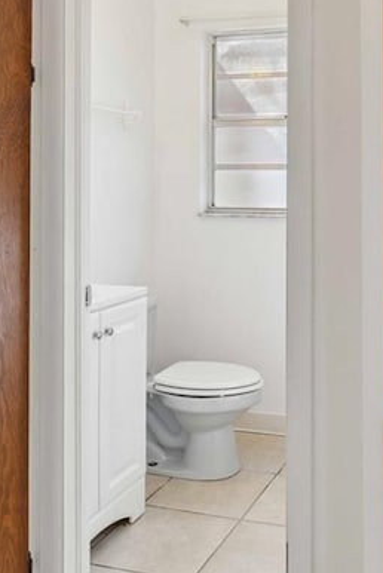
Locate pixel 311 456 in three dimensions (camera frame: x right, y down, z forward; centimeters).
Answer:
(30, 42, 187)

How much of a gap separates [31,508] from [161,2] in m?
2.82

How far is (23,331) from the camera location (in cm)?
216

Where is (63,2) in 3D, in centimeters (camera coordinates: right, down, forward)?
(-36, -80, 205)

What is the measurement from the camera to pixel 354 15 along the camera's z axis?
1.68 m

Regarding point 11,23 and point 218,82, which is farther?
point 218,82

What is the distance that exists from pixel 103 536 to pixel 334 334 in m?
1.59

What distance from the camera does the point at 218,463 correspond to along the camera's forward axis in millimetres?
3498

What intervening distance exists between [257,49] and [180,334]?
1647 millimetres

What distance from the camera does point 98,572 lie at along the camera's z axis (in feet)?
9.00

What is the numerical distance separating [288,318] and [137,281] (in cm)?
223

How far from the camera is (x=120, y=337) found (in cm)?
290

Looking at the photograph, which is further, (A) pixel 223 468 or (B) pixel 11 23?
(A) pixel 223 468

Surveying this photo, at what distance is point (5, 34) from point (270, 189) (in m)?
2.23

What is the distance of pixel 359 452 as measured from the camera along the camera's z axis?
1832mm

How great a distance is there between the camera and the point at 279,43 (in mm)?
3835

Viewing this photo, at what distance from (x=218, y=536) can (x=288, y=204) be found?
1.61 m

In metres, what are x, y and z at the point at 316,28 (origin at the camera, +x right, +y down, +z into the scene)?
(0.31, -0.64, 1.73)

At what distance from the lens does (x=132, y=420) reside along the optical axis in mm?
3025

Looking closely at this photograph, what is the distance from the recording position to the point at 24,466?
7.29 feet

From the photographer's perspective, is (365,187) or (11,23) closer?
(365,187)

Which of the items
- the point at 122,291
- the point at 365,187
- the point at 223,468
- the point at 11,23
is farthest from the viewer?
the point at 223,468

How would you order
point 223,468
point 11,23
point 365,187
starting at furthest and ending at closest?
point 223,468, point 11,23, point 365,187
